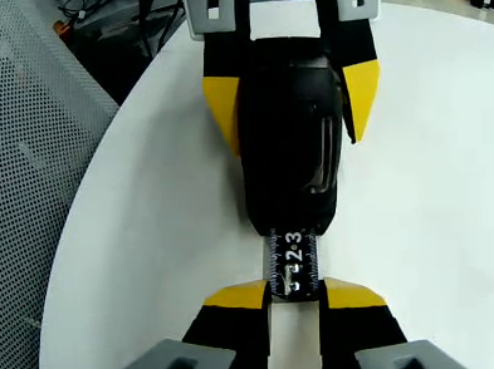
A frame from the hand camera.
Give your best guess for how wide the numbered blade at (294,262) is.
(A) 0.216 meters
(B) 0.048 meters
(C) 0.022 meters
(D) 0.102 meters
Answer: (C) 0.022 meters
